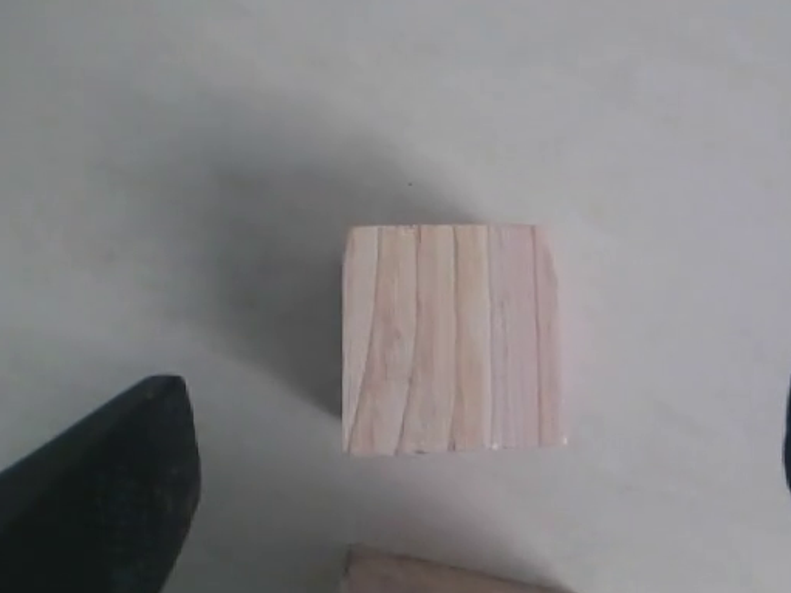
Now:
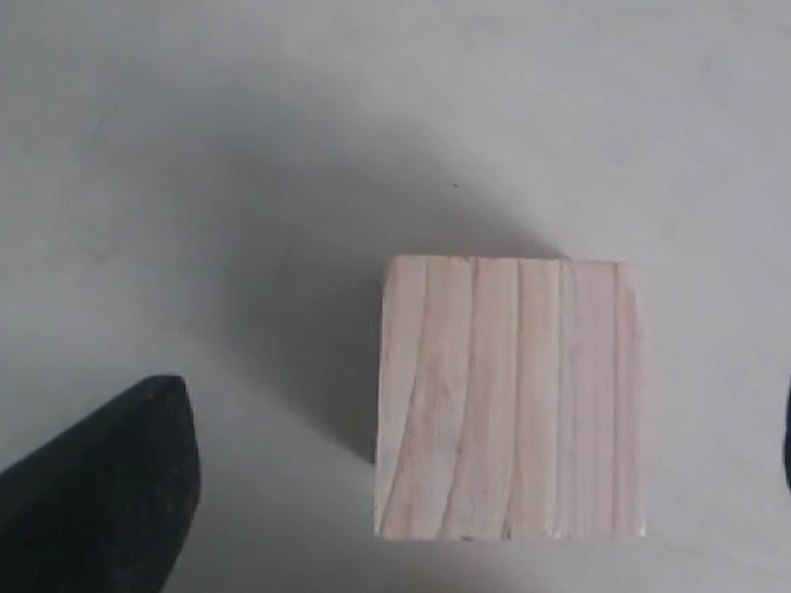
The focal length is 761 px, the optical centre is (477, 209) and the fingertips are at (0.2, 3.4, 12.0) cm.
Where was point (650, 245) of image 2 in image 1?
[578, 226]
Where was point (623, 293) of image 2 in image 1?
[540, 249]
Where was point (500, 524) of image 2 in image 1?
[446, 439]
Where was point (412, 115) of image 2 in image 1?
[370, 127]
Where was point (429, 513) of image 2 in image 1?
[388, 433]
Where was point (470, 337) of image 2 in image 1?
[416, 290]
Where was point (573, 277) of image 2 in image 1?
[499, 238]
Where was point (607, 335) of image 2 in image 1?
[528, 282]
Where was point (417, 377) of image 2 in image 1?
[373, 324]
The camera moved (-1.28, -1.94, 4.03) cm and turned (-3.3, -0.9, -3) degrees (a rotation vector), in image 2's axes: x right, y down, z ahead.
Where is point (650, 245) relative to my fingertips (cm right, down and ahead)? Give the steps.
Match in image 1: (578, 226)
Lens distortion: small
Without the rotation = (578, 226) rotated by (3.3, 0.9, 3) degrees = (590, 188)
Shift in x = 590 − 650 = -60 px
Pixels from centre = 590 − 477 = 113 px
Depth = (focal length × move right − pixels from centre × move ahead) / shift = (761 × (-1.28) − 113 × 4.03) / (-60) = (-974.08 − 455.39) / (-60) = -1429.47 / (-60) = 23.8 cm
Right of the camera = (x − centre x) × depth / focal length = (650 − 477) × 23.8 / 761 = 5.4 cm
Down from the camera = (y − centre y) × depth / focal length = (245 − 209) × 23.8 / 761 = 1.1 cm
Offset = (right, down, depth) − fingertips = (5.4, 1.1, 23.8) − (0.2, 3.4, 12.0) = (5.2, -2.3, 11.8) cm
Between the fingers? no
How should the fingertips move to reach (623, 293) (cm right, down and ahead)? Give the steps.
Match in image 1: (540, 249)
Lens distortion: small
Without the rotation = (540, 249) rotated by (3.3, 0.9, 3) degrees = (551, 209)
Shift in y = 209 − 293 = -84 px
Pixels from centre = 209 − 209 = 0 px
Depth = (focal length × move down − pixels from centre × move ahead) / shift = (761 × (-1.94) − 0 × 4.03) / (-84) = (-1476.34 − 0) / (-84) = -1476.34 / (-84) = 17.6 cm
Right of the camera = (x − centre x) × depth / focal length = (623 − 477) × 17.6 / 761 = 3.4 cm
Down from the camera = (y − centre y) × depth / focal length = (293 − 209) × 17.6 / 761 = 1.9 cm
Offset = (right, down, depth) − fingertips = (3.4, 1.9, 17.6) − (0.2, 3.4, 12.0) = (3.2, -1.5, 5.6) cm
Between the fingers? no
